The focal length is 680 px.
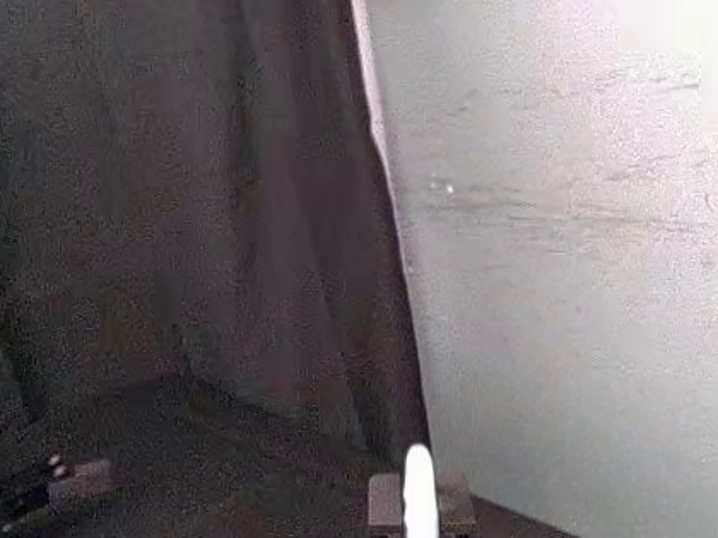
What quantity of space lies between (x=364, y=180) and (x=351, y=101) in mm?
102

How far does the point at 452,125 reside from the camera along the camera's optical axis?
0.808 metres

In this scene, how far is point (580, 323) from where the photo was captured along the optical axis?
0.761 metres

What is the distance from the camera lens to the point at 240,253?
34.70 inches

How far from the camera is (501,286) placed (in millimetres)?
826

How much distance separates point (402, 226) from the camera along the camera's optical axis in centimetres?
91.6

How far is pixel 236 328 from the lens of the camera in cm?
90.2

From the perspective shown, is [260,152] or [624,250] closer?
[624,250]

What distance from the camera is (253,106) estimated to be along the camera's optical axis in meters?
0.844

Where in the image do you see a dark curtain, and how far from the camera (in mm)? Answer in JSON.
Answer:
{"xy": [82, 176], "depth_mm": 779}

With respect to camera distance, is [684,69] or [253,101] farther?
[253,101]

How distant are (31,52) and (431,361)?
62.8 cm

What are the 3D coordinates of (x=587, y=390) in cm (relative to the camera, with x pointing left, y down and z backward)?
(-26.6, 14.1, -78.2)

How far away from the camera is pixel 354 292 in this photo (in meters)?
0.910

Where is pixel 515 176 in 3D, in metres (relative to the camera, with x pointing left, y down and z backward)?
(-0.179, -0.106, -0.765)

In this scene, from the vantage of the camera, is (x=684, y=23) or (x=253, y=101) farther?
(x=253, y=101)

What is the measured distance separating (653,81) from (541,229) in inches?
8.07

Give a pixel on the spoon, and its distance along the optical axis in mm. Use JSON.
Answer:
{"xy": [417, 535], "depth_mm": 142}

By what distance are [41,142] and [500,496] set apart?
2.417 ft
